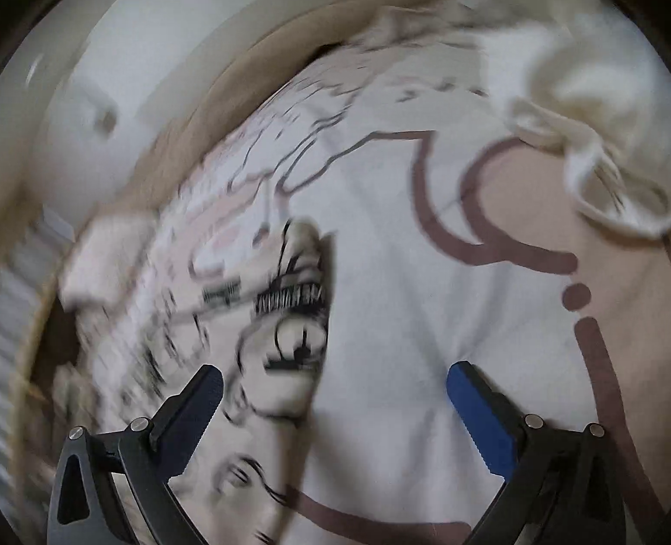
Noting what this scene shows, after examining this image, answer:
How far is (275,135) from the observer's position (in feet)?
1.344

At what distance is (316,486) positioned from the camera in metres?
0.089

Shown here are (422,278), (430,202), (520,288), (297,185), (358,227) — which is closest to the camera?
(520,288)

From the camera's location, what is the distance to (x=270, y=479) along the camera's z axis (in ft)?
0.338

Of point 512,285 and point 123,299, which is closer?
point 512,285

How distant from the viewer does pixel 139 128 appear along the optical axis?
83.7cm

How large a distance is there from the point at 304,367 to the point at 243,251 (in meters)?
0.153

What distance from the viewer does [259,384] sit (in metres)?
0.144

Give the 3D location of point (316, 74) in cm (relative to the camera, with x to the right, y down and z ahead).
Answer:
(-4.7, -50.6, 54.0)

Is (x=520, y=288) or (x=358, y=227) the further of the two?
(x=358, y=227)

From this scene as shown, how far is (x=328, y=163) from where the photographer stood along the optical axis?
235 millimetres

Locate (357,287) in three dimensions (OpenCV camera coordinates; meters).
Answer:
(0.012, 0.008, 0.140)

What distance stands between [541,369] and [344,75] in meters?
0.531

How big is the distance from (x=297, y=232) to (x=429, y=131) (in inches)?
5.01

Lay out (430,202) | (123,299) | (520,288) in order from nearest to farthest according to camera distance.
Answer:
(520,288) → (430,202) → (123,299)

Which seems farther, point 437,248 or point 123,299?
point 123,299

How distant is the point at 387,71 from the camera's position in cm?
30.4

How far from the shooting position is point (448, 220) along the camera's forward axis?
12.7 centimetres

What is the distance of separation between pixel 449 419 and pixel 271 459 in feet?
0.301

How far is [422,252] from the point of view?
4.98 inches

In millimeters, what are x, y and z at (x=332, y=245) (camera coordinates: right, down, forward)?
(-2, -17, 170)

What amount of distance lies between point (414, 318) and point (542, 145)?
131mm

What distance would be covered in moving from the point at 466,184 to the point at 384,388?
0.115 metres
